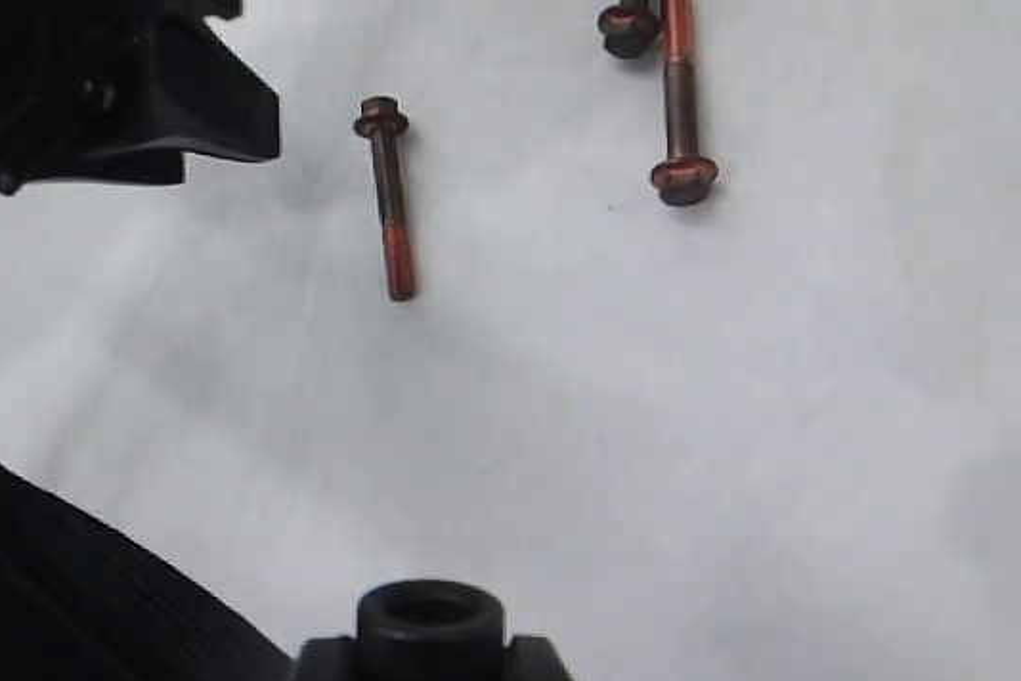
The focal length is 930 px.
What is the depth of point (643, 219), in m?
0.28
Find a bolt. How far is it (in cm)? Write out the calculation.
Position in the image: (381, 123)
Opposite edges: (380, 98), (389, 292)
Size in pixels = sqrt((389 - 380)**2 + (292 - 98)**2) = 194 px
True size ~ 6.1 cm
Distance = focal length * true size / size in pixels = 930 * 6.1 / 194 = 29.2 cm
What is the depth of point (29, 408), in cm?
36.5
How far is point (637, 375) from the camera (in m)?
0.27
